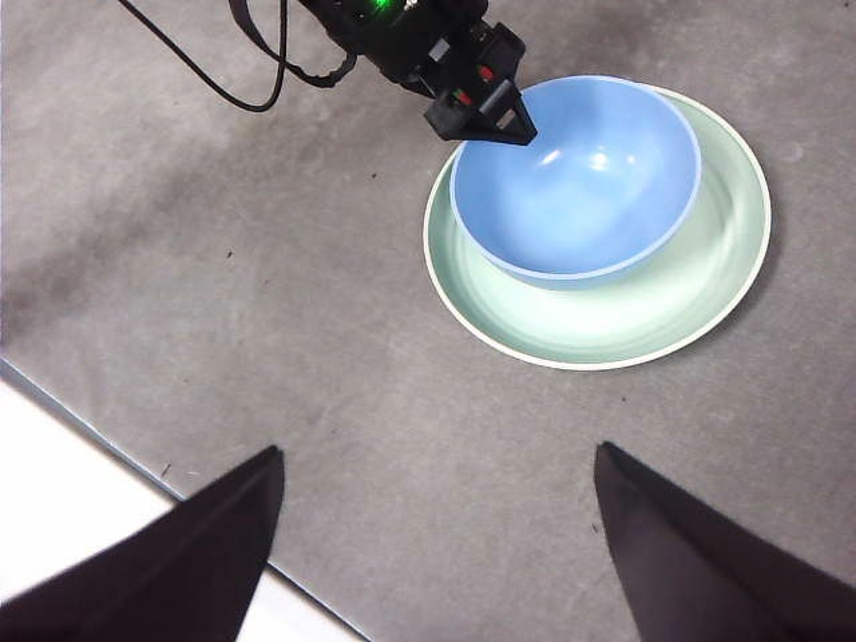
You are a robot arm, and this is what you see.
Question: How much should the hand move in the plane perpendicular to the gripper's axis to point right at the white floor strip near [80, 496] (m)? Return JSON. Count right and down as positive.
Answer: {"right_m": -0.234, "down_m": 0.179}

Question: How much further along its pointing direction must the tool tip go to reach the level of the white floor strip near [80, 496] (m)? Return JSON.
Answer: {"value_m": 0.223}

